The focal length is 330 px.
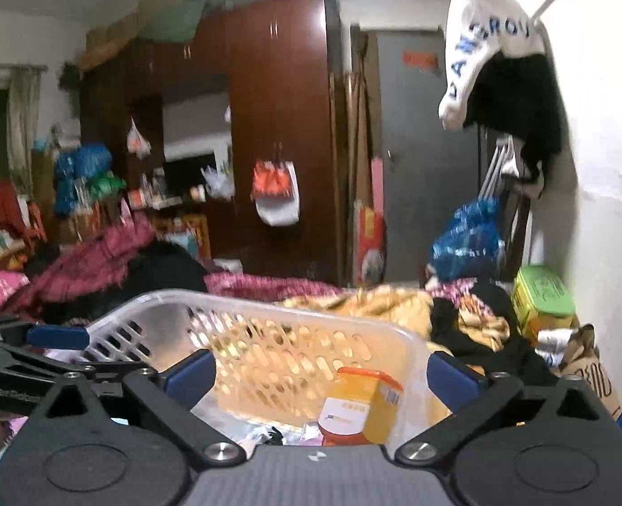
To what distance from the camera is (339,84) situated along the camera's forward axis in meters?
2.300

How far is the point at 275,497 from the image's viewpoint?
0.142 feet

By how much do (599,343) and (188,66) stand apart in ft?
9.880

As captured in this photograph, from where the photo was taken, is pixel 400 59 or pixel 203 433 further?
pixel 400 59

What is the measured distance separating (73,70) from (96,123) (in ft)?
3.087

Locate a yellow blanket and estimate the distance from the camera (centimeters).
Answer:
(389, 306), 108.4 centimeters

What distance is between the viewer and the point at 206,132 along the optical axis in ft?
9.463

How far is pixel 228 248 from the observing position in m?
2.633

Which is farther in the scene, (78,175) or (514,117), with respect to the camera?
(78,175)

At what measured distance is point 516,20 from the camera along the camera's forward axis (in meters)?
0.852

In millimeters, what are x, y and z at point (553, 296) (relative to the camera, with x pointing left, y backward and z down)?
(-747, -835, 124)

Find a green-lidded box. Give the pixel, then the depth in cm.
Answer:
(542, 295), 85.0 cm

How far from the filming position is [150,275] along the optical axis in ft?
3.859

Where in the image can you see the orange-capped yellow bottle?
(360,405)

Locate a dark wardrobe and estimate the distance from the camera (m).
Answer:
(277, 122), 2.264 m

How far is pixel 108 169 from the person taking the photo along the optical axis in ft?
8.648

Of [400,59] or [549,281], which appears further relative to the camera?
[400,59]

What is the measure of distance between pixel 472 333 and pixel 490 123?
0.685 m

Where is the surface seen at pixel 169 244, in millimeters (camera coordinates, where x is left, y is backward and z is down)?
(609, -1356, -43)

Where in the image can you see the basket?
(255, 308)

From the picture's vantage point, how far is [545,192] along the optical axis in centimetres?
105.3

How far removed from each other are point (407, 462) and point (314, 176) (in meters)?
2.324
